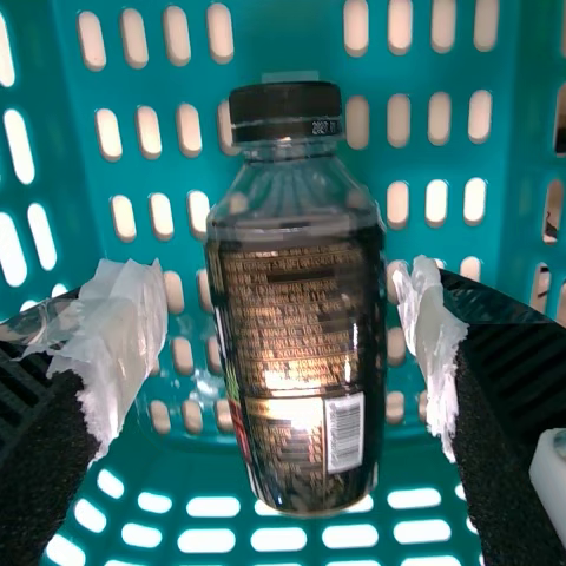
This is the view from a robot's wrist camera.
### Checking: how far is the coffee bottle from my camera right now? In cm, please. No need to be exact. Don't use digits.
fifteen centimetres

### The coffee bottle — how wide is it in reality? In cm, please. No need to be exact. Don't use digits.
six centimetres

### What is the length of the coffee bottle at its widest or tallest, whichever is longer? In cm, please. No need to be exact. Don't use digits.
sixteen centimetres

